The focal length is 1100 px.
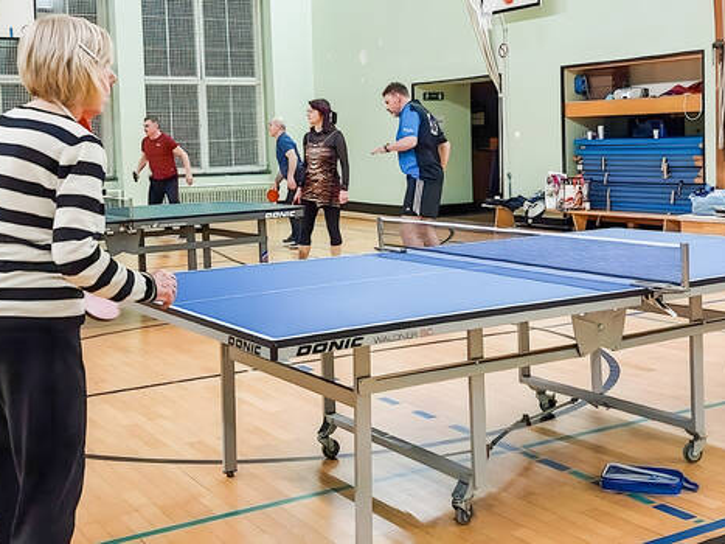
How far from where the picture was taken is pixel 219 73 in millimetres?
16360

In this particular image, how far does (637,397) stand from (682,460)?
0.91 metres

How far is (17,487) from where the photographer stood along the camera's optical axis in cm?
250

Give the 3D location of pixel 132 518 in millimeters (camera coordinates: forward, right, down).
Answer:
(3405, -698, 749)

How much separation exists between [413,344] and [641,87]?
627 cm

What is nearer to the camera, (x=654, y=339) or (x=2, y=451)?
(x=2, y=451)

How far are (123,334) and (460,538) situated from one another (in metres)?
4.14

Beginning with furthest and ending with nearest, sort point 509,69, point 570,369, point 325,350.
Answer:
point 509,69, point 570,369, point 325,350

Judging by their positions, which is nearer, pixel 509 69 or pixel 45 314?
pixel 45 314

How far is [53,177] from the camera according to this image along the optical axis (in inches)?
83.7

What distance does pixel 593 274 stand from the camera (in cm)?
349

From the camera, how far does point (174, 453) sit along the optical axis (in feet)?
13.5

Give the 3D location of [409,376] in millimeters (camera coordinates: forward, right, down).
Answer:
(2935, 124, 279)

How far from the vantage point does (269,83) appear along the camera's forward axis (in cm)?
1652

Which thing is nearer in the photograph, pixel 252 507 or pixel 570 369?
pixel 252 507

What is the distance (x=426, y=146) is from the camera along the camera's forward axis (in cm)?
838

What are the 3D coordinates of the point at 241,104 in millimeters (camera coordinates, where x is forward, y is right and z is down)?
(16579, -1799, -2487)

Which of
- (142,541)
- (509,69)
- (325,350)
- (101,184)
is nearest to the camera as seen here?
(101,184)

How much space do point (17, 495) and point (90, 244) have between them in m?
0.73

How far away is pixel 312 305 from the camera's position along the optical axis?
302 centimetres

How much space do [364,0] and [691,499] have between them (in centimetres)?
1298

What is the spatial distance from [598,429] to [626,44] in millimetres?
7686

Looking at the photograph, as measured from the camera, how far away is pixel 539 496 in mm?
3449
